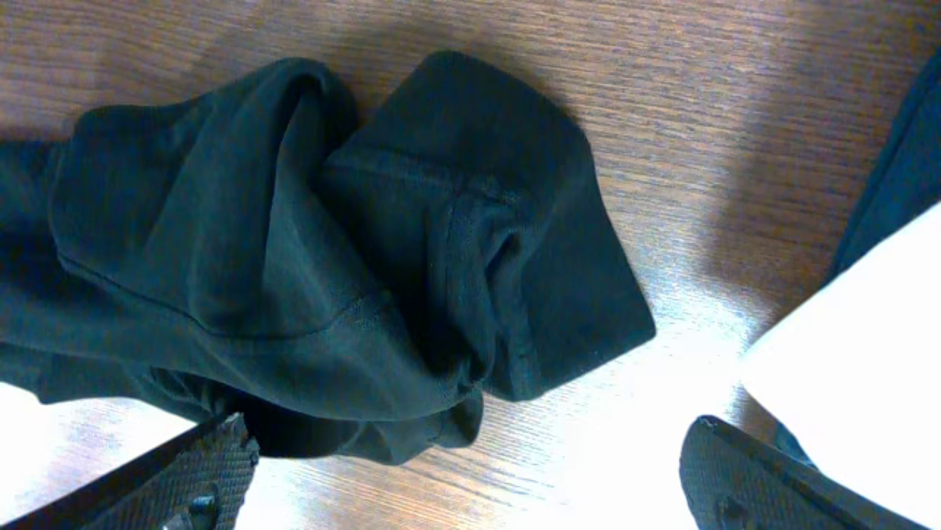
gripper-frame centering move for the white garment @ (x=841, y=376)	4.7 inches right, 0.9 inches down
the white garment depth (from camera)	5.9 inches
